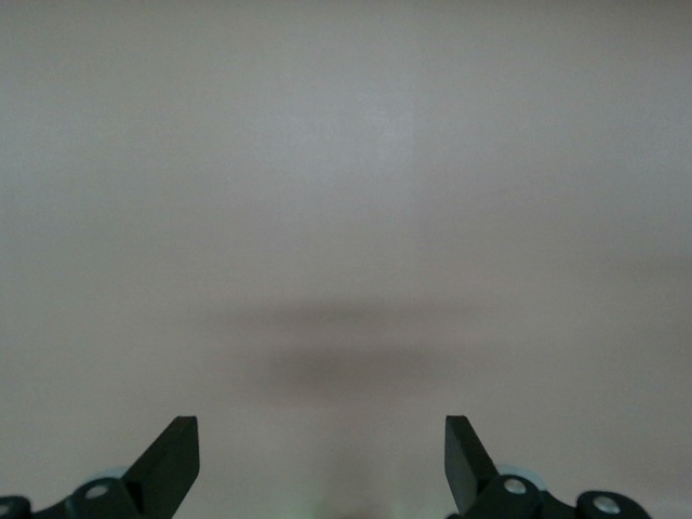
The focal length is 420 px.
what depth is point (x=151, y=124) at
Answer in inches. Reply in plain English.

It's 23.9 inches away.

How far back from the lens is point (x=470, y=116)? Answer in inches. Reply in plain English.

That's 23.6 inches.

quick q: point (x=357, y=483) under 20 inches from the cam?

No

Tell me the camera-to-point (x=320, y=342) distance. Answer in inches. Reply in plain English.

Depth: 25.6 inches.

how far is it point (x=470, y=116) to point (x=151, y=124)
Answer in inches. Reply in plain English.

Approximately 18.2 inches.

